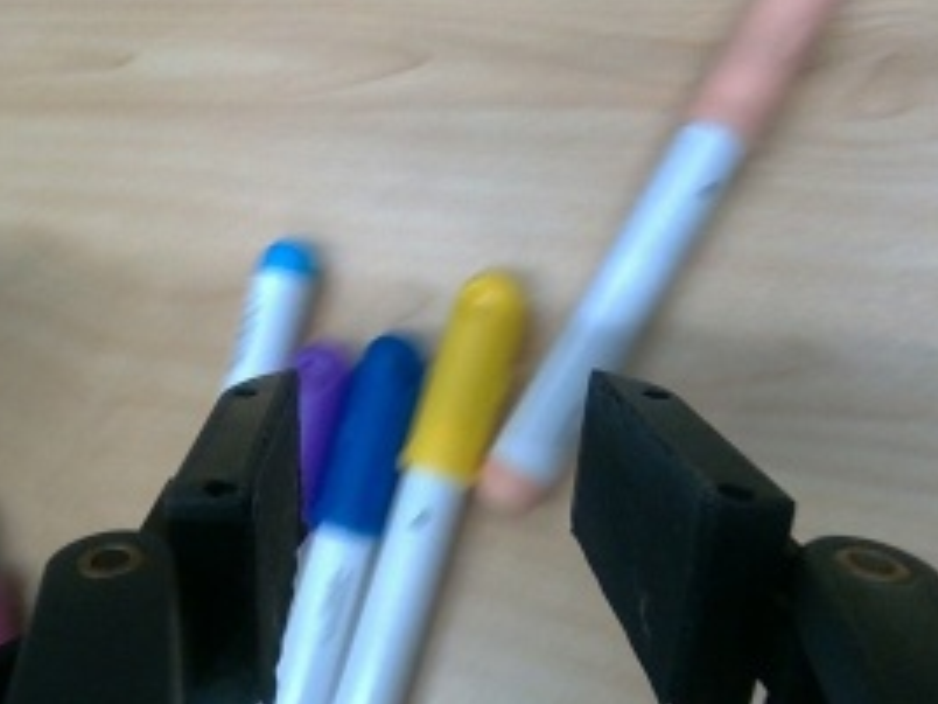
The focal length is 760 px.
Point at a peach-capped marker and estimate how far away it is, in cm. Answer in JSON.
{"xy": [740, 92], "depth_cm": 15.4}
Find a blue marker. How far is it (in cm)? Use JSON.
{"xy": [358, 481], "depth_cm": 17.0}
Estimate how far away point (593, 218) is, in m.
0.176
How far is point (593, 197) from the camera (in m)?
0.177
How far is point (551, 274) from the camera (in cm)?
17.7
